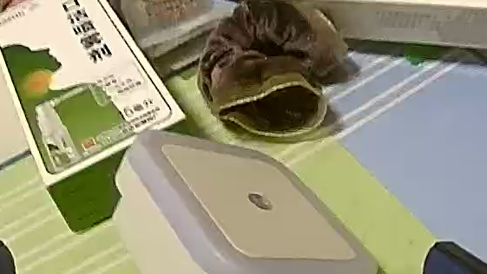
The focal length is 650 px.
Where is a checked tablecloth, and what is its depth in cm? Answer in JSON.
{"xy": [463, 165], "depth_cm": 22.2}
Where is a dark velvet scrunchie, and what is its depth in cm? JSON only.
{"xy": [267, 65], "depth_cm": 23.1}
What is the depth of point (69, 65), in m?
0.259
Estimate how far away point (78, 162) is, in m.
0.221
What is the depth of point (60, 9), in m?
0.288
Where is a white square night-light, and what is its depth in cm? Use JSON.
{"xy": [242, 232], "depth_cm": 15.8}
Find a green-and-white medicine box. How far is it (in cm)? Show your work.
Pixel: (81, 79)
Endpoints: (24, 130), (151, 67)
Size in pixels = √((151 − 24)² + (130 − 67)²) = 142 px
Actual size ≈ 5.5 cm
Distance from the camera = focal length × actual size ÷ size in pixels = 650 × 5.5 ÷ 142 = 25.2 cm
